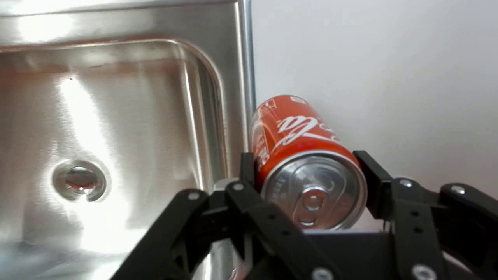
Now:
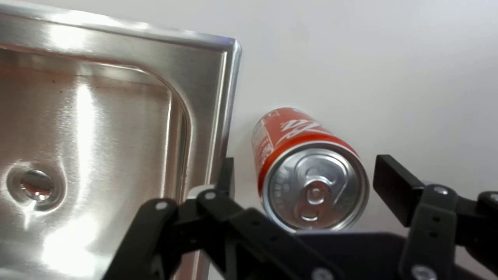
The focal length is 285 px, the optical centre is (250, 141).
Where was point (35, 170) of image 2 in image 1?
[76, 167]
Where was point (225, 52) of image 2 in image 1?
[236, 2]
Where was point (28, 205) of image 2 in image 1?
[78, 200]
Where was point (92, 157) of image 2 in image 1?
[124, 142]
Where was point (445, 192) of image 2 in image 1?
on the gripper
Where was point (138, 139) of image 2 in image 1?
[163, 115]
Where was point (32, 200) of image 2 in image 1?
[81, 194]
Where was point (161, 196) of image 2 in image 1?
[198, 162]
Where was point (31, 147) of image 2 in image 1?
[65, 147]
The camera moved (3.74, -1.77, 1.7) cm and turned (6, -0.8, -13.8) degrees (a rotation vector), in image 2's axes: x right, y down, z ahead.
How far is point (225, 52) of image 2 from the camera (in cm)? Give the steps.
In image 1: (236, 2)
Lens distortion: small
Corrected for the turn = (236, 2) rotated by (-6, 0.8, 13.8) degrees = (269, 38)
Disparity in x = 269 - 225 = 44 px
Pixels from centre = 269 - 250 = 19 px
Depth = (focal length * move right - pixels from centre * move ahead) / disparity = (285 * 3.74 - 19 * 1.7) / 44 = (1065.9 - 32.3) / 44 = 1033.6 / 44 = 23.5 cm
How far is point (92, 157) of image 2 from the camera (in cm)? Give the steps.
In image 1: (124, 142)
Lens distortion: small
Corrected for the turn = (124, 142) rotated by (-6, 0.8, 13.8) degrees = (128, 142)
Disparity in x = 128 - 92 = 36 px
Pixels from centre = 128 - 250 = -122 px
Depth = (focal length * move right - pixels from centre * move ahead) / disparity = (285 * 3.74 - (-122) * 1.7) / 36 = (1065.9 - (-207.4)) / 36 = 1273.3 / 36 = 35.4 cm
